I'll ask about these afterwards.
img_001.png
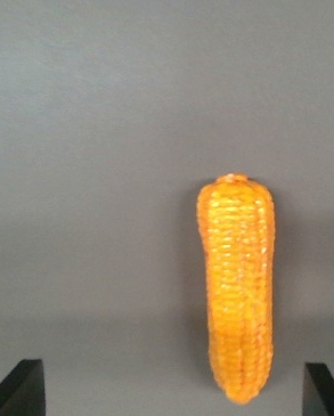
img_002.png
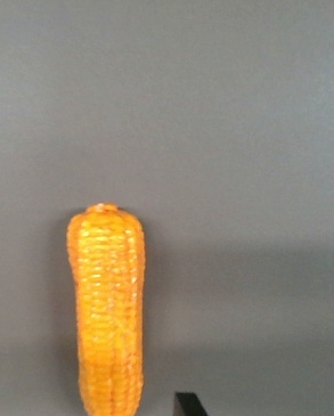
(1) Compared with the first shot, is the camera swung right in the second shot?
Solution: Yes
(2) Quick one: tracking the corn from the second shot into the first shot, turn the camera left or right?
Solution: Right
